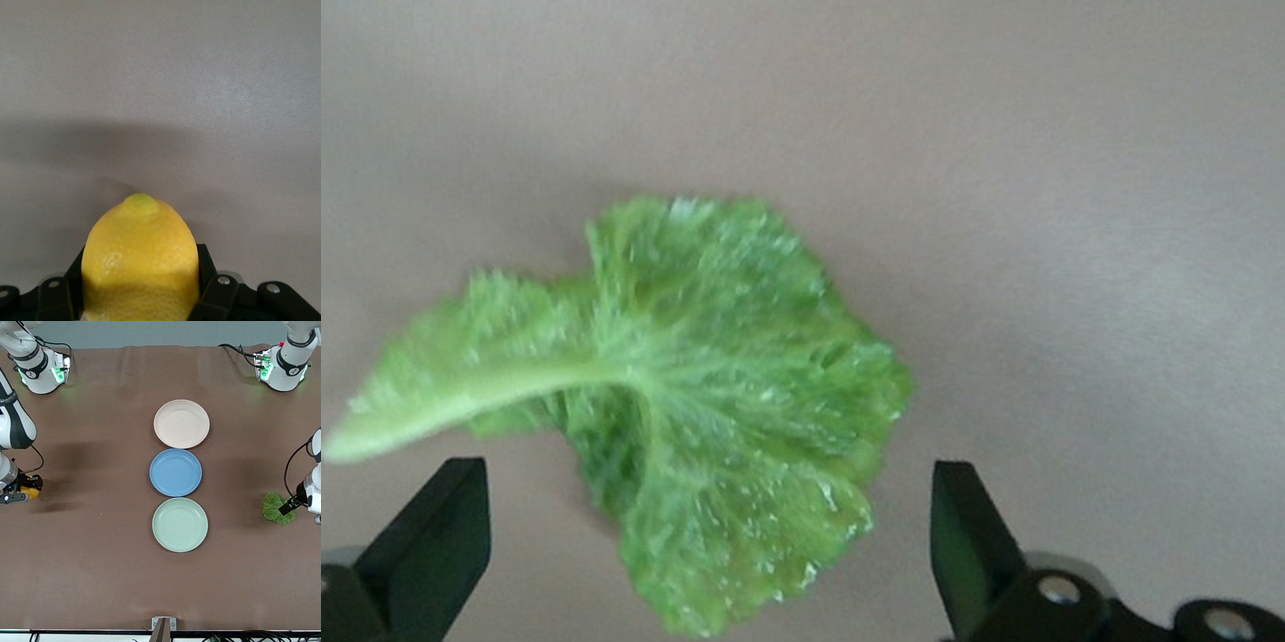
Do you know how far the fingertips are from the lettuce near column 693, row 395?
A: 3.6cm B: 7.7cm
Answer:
B
